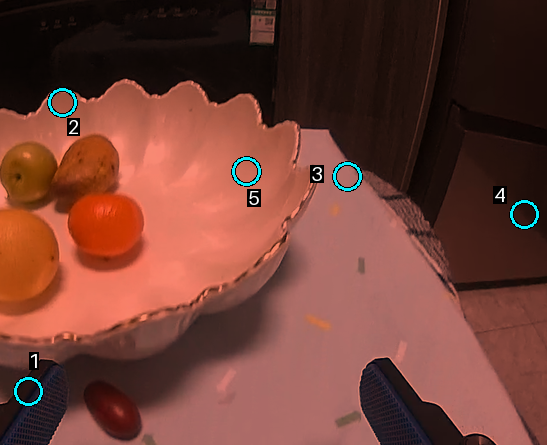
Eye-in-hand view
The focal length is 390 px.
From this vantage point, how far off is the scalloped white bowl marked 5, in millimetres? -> 286 mm.
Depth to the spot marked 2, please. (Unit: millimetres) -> 312 mm.
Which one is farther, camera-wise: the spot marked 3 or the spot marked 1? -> The spot marked 3.
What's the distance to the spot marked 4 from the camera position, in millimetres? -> 837 mm.
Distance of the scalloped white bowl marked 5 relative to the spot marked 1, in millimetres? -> 226 mm.
